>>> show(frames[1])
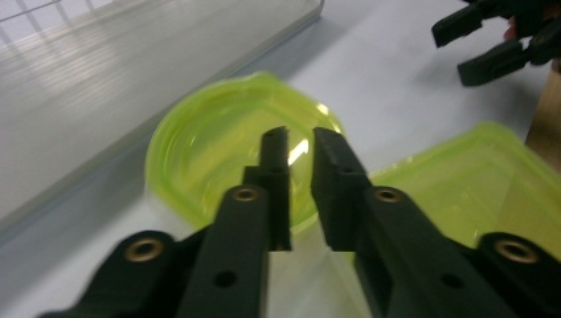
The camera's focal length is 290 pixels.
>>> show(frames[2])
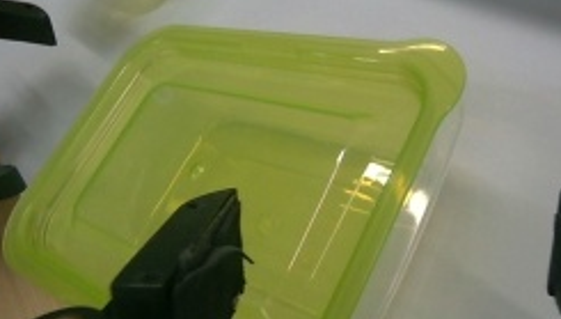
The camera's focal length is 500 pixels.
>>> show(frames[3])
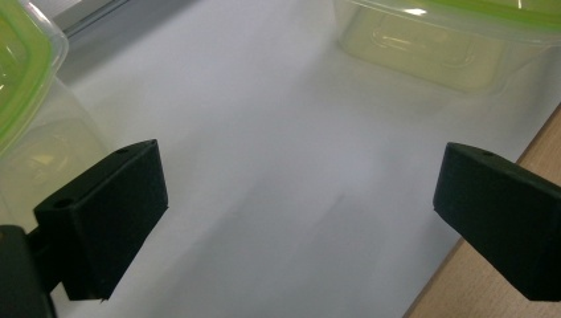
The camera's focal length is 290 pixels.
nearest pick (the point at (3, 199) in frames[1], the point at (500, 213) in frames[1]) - the point at (3, 199) in frames[1]
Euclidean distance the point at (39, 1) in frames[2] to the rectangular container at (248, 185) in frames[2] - 31cm
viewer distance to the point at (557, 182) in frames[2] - 15cm
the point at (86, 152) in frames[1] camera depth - 20cm
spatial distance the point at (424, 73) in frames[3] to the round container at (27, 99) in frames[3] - 17cm
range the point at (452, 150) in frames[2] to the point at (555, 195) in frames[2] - 4cm
